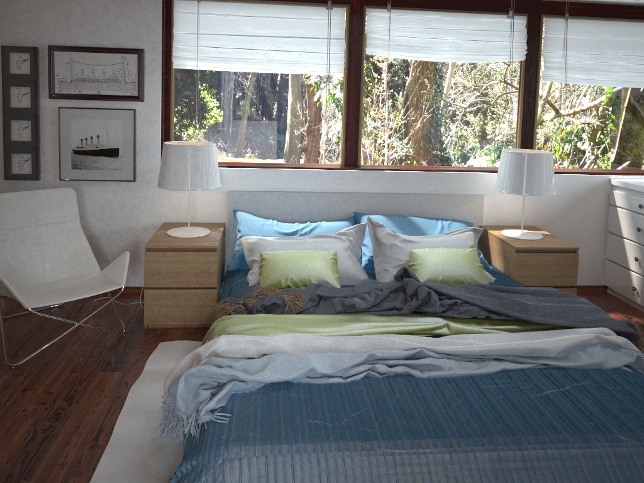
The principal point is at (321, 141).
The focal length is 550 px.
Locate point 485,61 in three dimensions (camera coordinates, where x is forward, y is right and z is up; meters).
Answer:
(4.13, 1.23, 0.61)

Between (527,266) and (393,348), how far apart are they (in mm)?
1552

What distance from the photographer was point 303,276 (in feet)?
10.2

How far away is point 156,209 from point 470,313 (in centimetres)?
226

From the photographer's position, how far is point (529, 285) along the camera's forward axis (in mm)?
3503

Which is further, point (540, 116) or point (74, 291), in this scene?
point (540, 116)

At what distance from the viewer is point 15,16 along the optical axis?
3664mm

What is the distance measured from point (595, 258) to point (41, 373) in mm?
3811

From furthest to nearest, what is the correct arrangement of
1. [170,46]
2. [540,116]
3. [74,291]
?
[540,116], [170,46], [74,291]

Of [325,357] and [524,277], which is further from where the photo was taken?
[524,277]

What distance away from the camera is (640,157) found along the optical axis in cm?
434

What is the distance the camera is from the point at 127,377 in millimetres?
2733

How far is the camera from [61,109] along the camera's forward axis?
370 centimetres

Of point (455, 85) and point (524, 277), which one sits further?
point (455, 85)

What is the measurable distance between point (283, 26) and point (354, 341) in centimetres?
237

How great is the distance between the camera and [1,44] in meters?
3.67

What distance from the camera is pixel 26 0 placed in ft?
12.0

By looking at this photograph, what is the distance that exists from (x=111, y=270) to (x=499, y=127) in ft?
9.55

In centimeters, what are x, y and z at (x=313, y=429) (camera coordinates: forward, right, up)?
(185, -3, -97)

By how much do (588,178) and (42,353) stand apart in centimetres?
383

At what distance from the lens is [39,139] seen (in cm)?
372

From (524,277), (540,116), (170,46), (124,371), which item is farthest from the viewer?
(540,116)

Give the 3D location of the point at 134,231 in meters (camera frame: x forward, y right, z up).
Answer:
(3.85, -1.32, -0.63)
